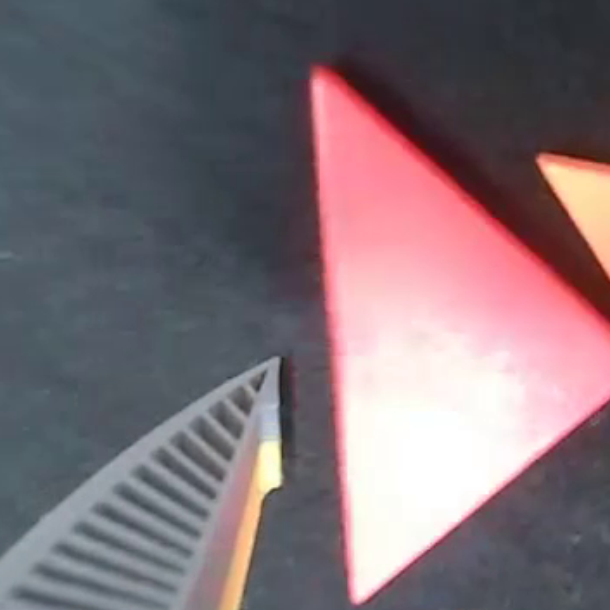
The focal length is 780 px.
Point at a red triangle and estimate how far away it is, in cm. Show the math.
Pixel: (434, 360)
Edges: (331, 335), (600, 314)
Size in pixels = √((600 − 331)² + (335 − 314)²) = 270 px
Actual size ≈ 4.3 cm
Depth = focal length × actual size ÷ size in pixels = 780 × 4.3 ÷ 270 = 12.4 cm
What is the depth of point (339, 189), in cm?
12.1
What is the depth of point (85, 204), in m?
0.13
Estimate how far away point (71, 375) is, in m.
0.14
